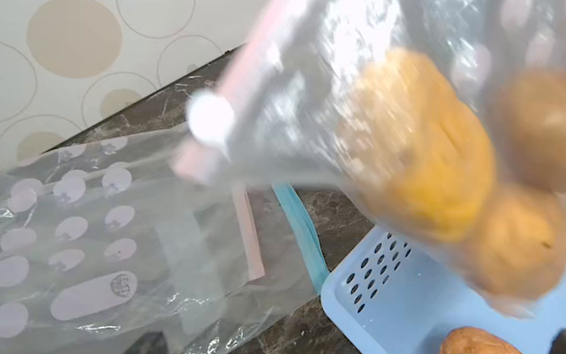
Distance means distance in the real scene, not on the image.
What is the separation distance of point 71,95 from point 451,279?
54.4 cm

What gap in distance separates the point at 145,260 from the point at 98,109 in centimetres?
33.0

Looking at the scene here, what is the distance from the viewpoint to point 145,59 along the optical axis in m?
0.651

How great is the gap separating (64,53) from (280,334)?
449mm

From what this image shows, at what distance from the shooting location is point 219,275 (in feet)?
1.305

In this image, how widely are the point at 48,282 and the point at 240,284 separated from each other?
15.2 centimetres

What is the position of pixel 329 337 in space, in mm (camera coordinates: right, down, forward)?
(41, 121, 367)

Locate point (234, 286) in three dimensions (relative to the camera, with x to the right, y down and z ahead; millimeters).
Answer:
(-37, 84, 388)

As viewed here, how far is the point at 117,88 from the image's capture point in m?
0.655

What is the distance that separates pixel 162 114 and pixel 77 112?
129 millimetres

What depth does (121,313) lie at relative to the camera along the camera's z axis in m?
0.385

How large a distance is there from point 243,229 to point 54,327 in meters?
0.154

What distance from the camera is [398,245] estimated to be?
1.123 ft

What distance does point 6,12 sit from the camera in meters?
0.542

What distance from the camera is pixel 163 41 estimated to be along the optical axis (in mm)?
647

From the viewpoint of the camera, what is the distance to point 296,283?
38.7 centimetres

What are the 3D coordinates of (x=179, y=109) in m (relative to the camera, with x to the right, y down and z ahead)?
(-0.136, -0.090, 0.604)

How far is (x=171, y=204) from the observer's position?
17.83 inches
